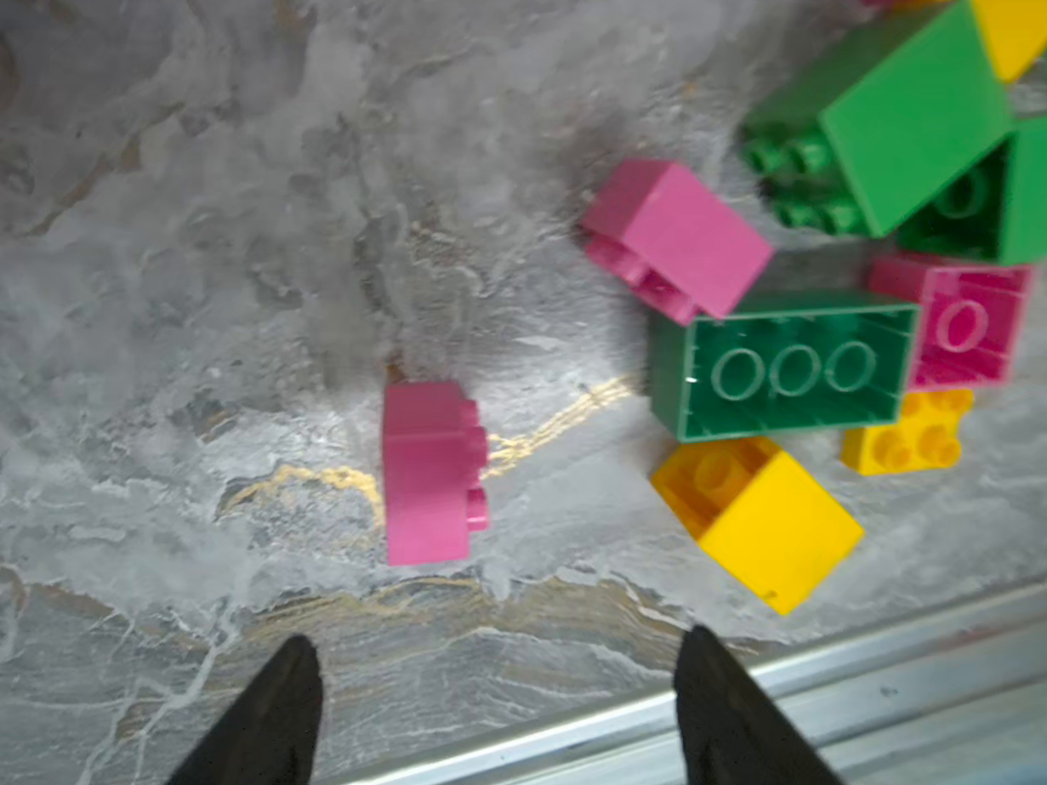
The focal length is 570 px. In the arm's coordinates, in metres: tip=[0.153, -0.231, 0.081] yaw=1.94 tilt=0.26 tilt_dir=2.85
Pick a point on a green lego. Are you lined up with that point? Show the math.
Green lego: pixel (896, 107)
Where the gripper would land: (460, 520)
Gap right in the image ≈ 0.095 m
Gap up in the image ≈ 0.088 m
Image right, in the arm's axes = (cos(yaw), sin(yaw)) = (cos(1.94), sin(1.94)) = (-0.361, 0.933)
Image up, in the arm's axes = (-sin(yaw), cos(yaw)) = (-0.933, -0.361)
Move = gap right × image right + gap up × image up = 0.095 × (-0.361, 0.933) + 0.088 × (-0.933, -0.361) = (-0.116, 0.057) m
Goal = tip + move = (0.153, -0.231) + (-0.116, 0.057) = (0.037, -0.174) m
Distance to move = √((-0.116)² + 0.057²) = 0.129 m
Lined up (within 0.02 m)? 0.129 ≥ 0.02, so no
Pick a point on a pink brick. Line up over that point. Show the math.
Pink brick: pixel (436, 444)
Where the gripper would land: (460, 520)
Gap right in the image ≈ -0.005 m
Gap up in the image ≈ 0.019 m
Image right, in the arm's axes = (cos(yaw), sin(yaw)) = (cos(1.94), sin(1.94)) = (-0.361, 0.933)
Image up, in the arm's axes = (-sin(yaw), cos(yaw)) = (-0.933, -0.361)
Move = gap right × image right + gap up × image up = -0.005 × (-0.361, 0.933) + 0.019 × (-0.933, -0.361) = (-0.016, -0.012) m
Goal = tip + move = (0.153, -0.231) + (-0.016, -0.012) = (0.137, -0.243) m
Distance to move = √((-0.016)² + (-0.012)²) = 0.02000 m
Lined up to begin with (within 0.02 m)? 0.02000 ≥ 0.02, so no
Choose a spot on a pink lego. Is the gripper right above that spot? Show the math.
Pink lego: pixel (674, 242)
Where the gripper would land: (460, 520)
Gap right in the image ≈ 0.047 m
Gap up in the image ≈ 0.060 m
Image right, in the arm's axes = (cos(yaw), sin(yaw)) = (cos(1.94), sin(1.94)) = (-0.361, 0.933)
Image up, in the arm's axes = (-sin(yaw), cos(yaw)) = (-0.933, -0.361)
Move = gap right × image right + gap up × image up = 0.047 × (-0.361, 0.933) + 0.060 × (-0.933, -0.361) = (-0.073, 0.022) m
Goal = tip + move = (0.153, -0.231) + (-0.073, 0.022) = (0.080, -0.209) m
Distance to move = √((-0.073)² + 0.022²) = 0.076 m
Lined up (within 0.02 m)? 0.076 ≥ 0.02, so no
